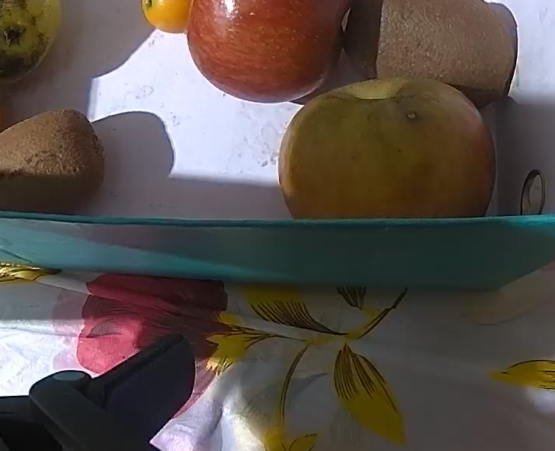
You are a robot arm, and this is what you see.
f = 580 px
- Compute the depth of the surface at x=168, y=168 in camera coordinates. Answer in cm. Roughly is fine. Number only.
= 23
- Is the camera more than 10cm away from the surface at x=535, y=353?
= yes
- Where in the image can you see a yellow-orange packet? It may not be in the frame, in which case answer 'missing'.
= missing
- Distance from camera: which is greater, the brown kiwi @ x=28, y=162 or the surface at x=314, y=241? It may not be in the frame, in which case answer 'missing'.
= brown kiwi @ x=28, y=162
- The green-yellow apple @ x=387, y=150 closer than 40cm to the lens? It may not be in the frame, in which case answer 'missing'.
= yes
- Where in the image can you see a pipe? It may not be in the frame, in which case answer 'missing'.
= missing
